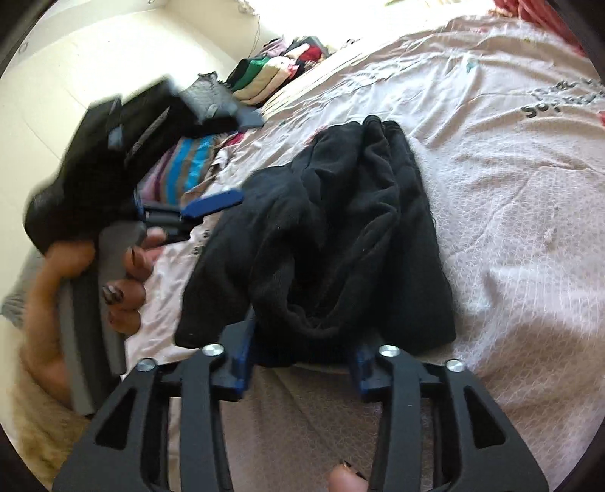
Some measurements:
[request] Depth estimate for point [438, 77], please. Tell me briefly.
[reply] Somewhere near 219 mm.
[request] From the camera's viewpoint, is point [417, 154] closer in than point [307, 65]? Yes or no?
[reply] yes
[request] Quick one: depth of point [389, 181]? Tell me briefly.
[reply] Approximately 129 mm.
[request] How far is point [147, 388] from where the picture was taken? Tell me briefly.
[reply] Approximately 51 mm.
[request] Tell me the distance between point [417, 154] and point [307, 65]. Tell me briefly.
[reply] Around 1904 mm.
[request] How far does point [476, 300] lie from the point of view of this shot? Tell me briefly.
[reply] It's roughly 81 mm from the lens.
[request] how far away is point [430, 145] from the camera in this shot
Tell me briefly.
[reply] 172 mm or so.
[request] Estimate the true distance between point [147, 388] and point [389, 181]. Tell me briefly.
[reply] It's about 153 mm.
